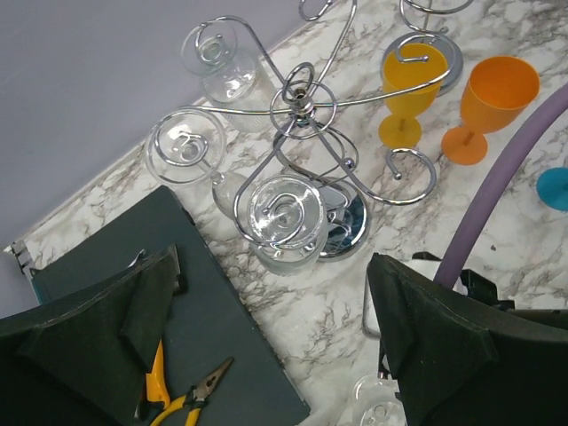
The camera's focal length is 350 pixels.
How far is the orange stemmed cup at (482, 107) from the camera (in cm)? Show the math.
Actual span ≈ 17.9 cm
Edge pixels: (444, 152), (523, 60)
Apparent span = √((523 - 444)² + (152 - 60)²) = 121 px
Distance from the camera = focal length · actual span / apparent span = 350 · 17.9 / 121 = 51.8 cm
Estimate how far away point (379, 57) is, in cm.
68.4
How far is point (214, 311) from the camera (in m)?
0.54
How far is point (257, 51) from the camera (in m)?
0.73
